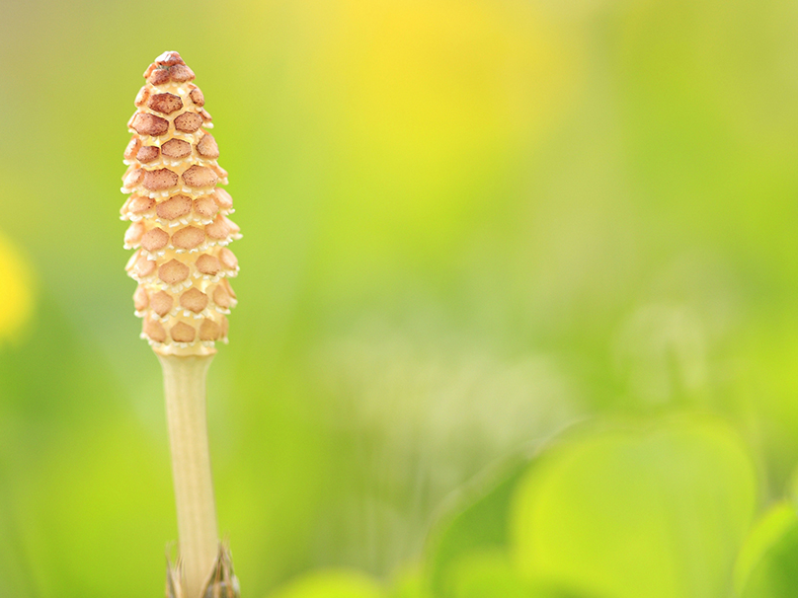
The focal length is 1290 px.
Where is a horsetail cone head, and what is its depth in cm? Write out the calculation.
Location: (177, 214)
Edges: (166, 51), (189, 354)
Apparent size = √((189 - 166)² + (354 - 51)²) = 304 px
Actual size ≈ 2.5 cm
Depth = focal length · actual size / apparent size = 1290 · 2.5 / 304 = 10.6 cm
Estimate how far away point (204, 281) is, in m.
0.11
